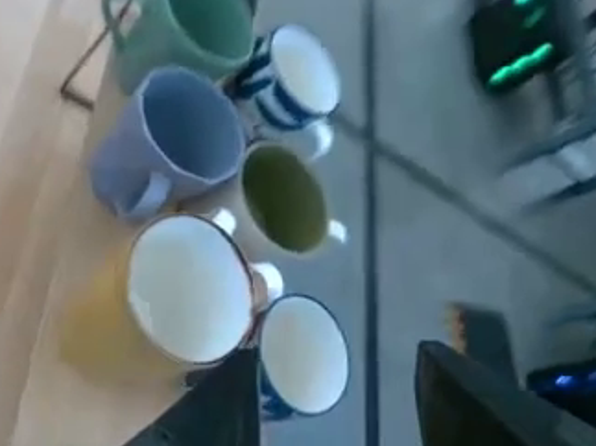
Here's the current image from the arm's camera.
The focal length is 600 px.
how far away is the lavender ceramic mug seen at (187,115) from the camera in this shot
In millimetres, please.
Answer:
Roughly 440 millimetres
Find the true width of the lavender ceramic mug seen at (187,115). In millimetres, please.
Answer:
Roughly 80 millimetres
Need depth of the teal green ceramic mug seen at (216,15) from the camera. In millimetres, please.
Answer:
Roughly 497 millimetres
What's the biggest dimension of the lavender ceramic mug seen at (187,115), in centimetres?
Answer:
Roughly 12 centimetres
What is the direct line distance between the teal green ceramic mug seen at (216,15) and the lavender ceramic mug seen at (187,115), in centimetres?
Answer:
Roughly 12 centimetres
